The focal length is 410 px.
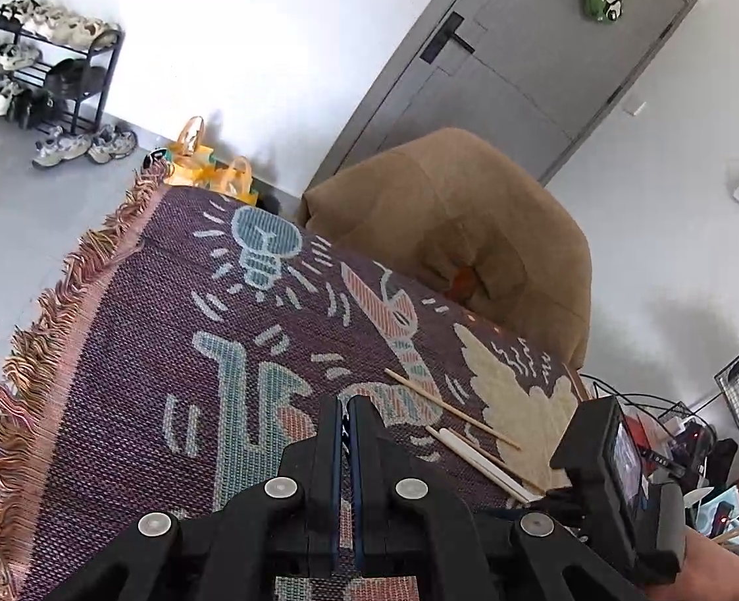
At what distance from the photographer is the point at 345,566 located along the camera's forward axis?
0.23m

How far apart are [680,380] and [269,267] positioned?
3.525ft

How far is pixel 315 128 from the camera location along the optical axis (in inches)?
59.64

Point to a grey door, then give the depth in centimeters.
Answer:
(531,43), 124.6 centimeters

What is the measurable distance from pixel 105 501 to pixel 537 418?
465 mm

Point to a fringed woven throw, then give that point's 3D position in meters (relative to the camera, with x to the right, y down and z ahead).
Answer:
(129, 393), at (-0.150, 0.058, 0.218)

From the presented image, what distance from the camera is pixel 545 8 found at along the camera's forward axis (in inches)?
44.70

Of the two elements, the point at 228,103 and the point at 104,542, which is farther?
the point at 228,103

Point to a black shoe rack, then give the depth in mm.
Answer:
(54, 63), 1060 mm

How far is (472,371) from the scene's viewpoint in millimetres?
450

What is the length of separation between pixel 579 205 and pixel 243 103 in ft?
4.57

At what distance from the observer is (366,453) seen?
9.4cm

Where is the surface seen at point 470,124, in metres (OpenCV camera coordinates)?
(0.419, -0.712, 1.504)

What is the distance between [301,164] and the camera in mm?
1624

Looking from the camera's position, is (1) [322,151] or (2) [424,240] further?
(1) [322,151]

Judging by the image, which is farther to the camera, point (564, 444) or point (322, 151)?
point (322, 151)

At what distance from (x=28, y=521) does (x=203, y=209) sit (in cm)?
31.4

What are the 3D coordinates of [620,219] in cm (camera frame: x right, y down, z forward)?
(89.6, -28.4, 122.0)

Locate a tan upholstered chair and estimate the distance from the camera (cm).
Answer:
(445, 221), 64.2 cm

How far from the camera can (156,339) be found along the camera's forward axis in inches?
10.05

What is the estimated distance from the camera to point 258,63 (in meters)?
1.31
